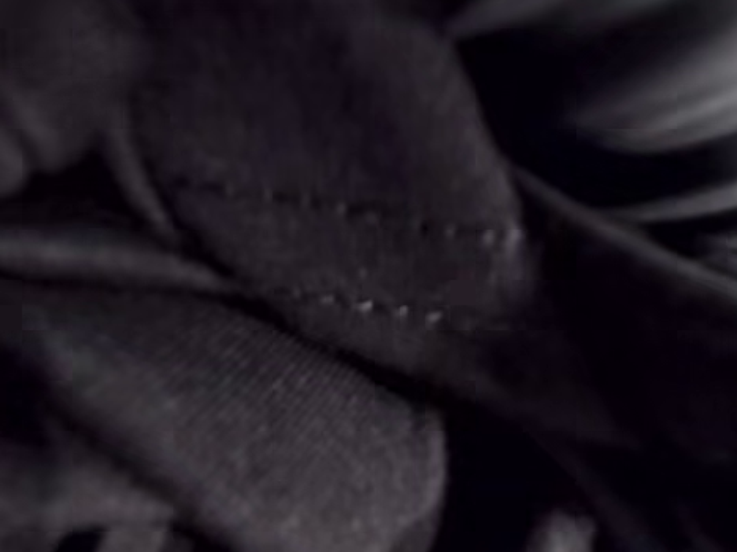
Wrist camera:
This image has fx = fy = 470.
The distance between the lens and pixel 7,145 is 8 centimeters.
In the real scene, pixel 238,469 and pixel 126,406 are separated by 2 centimeters, point to point.
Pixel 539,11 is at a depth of 7 centimeters.
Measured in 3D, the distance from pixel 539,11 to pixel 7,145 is 8 centimeters.
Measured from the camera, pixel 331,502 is 6 centimeters away.
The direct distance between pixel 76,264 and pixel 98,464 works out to 3 centimeters.
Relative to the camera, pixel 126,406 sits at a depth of 7 centimeters.
